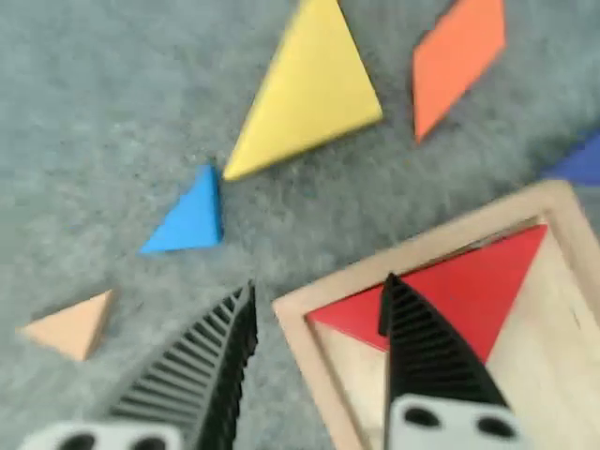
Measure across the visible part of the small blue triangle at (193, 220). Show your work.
Actual span: about 1.9 cm
Opposite edges: (174, 206), (220, 240)
Span in the image = sqrt((220 - 174)^2 + (240 - 206)^2) = 57 px
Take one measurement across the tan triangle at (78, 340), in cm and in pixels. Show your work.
Actual span: about 2.2 cm
Opposite edges: (65, 309), (86, 359)
Span in the image = sqrt((86 - 65)^2 + (359 - 309)^2) = 54 px
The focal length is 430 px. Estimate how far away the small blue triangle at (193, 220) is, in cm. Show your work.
Depth = focal length * actual span / span in the image = 430 * 1.9 / 57 = 14.3 cm
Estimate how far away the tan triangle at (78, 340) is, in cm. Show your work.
Depth = focal length * actual span / span in the image = 430 * 2.2 / 54 = 17.5 cm
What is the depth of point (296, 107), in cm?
13.1
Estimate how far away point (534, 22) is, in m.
0.125
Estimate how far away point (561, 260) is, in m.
0.135
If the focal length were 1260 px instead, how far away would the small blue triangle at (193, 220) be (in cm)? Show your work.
Depth = focal length * actual span / span in the image = 1260 * 1.9 / 57 = 42.0 cm
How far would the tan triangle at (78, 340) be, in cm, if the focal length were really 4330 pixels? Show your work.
Depth = focal length * actual span / span in the image = 4330 * 2.2 / 54 = 176.4 cm
